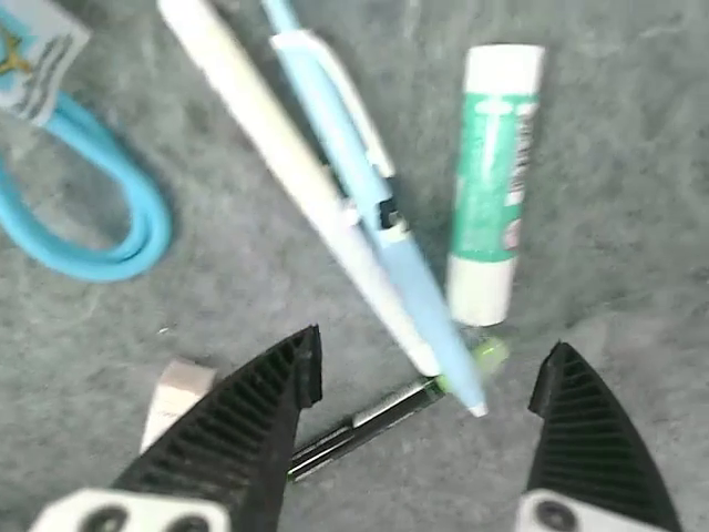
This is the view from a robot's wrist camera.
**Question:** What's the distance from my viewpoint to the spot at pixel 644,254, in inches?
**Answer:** 6.7

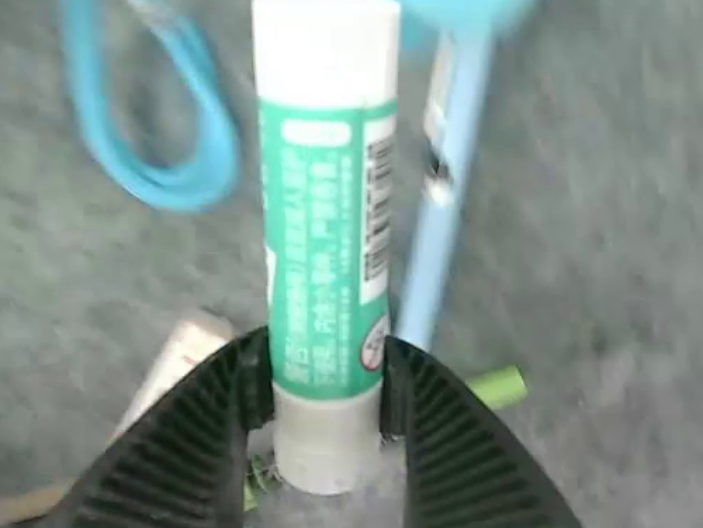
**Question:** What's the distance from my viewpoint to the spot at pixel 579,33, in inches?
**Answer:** 7.8

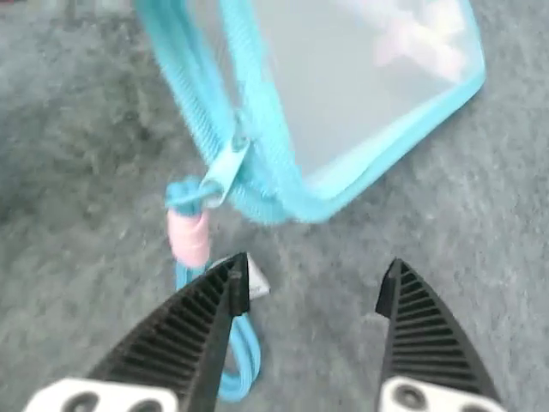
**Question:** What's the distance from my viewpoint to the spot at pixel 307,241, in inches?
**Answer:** 8.7

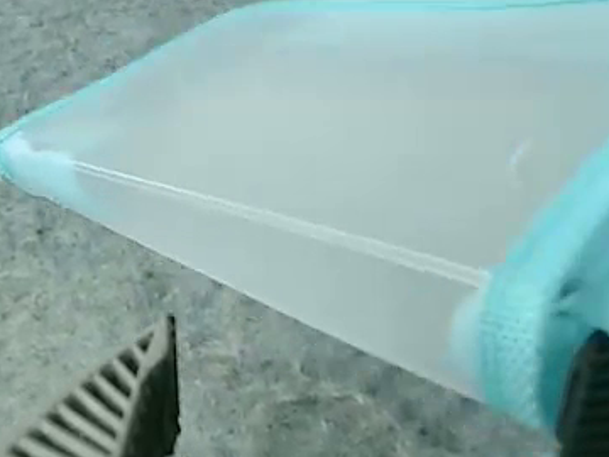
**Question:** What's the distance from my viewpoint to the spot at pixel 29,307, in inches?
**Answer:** 10.4

